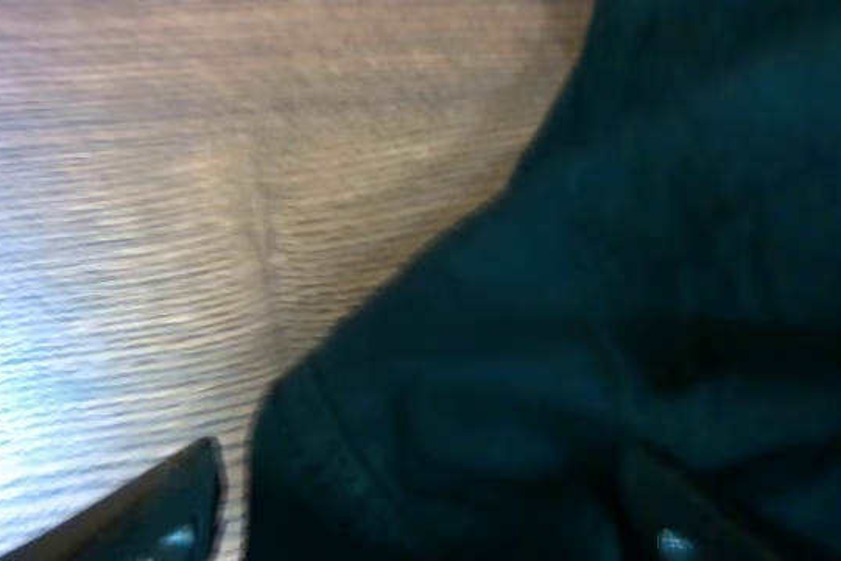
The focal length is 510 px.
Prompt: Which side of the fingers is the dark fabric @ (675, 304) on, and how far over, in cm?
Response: 6.7cm right

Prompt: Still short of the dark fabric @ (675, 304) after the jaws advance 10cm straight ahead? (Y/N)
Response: N

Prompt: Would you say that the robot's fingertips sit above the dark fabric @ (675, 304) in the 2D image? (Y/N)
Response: N

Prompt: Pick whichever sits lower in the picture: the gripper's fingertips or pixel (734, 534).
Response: pixel (734, 534)

